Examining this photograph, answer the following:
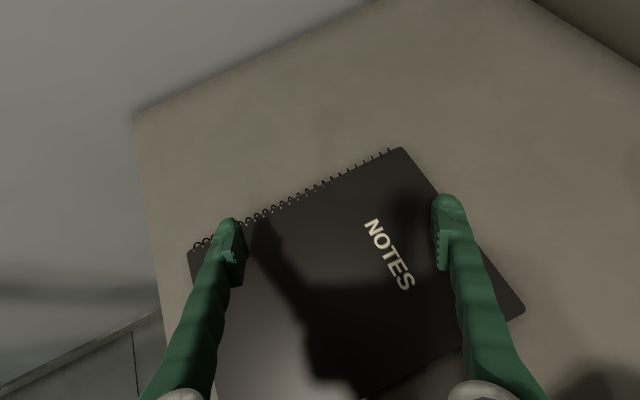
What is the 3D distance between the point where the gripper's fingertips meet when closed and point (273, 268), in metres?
0.065

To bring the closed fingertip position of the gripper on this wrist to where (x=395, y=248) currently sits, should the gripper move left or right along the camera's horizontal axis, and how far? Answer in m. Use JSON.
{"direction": "right", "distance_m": 0.047}

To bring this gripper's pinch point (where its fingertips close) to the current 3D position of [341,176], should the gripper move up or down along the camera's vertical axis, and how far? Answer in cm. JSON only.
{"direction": "up", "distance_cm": 3.9}

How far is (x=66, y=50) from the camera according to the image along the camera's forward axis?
0.826 feet

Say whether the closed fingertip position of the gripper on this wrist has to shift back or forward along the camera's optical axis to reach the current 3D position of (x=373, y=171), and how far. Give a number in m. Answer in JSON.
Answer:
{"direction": "forward", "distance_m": 0.047}

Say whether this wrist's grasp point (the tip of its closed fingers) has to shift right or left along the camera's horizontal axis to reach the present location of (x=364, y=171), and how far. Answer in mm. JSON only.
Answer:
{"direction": "right", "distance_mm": 29}

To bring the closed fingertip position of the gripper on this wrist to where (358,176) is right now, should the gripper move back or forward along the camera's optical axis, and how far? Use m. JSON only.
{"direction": "forward", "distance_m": 0.047}

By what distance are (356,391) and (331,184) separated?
14.9cm

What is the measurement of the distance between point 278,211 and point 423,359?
149 millimetres

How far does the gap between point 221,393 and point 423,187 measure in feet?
0.690

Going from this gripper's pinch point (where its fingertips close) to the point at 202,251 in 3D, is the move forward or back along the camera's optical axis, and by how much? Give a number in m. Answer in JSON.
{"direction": "forward", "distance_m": 0.043}

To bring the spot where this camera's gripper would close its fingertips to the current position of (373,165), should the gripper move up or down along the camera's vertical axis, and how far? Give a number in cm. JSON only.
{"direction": "up", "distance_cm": 4.9}

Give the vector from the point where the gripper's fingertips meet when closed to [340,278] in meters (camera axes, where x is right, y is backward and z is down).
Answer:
(0.005, -0.016, 0.040)

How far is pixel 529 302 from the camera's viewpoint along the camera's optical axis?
0.580 ft

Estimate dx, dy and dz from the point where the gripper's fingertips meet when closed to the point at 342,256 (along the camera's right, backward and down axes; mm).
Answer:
(8, -22, 25)

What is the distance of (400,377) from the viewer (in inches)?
6.39

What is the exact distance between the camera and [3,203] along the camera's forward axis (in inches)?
13.96

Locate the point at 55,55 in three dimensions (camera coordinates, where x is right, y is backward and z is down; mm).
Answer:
(-259, -251, -141)

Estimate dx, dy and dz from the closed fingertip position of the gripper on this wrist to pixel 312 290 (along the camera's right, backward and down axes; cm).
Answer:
(-1.5, -1.6, 4.9)

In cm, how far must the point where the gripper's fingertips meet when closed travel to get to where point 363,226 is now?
3.8
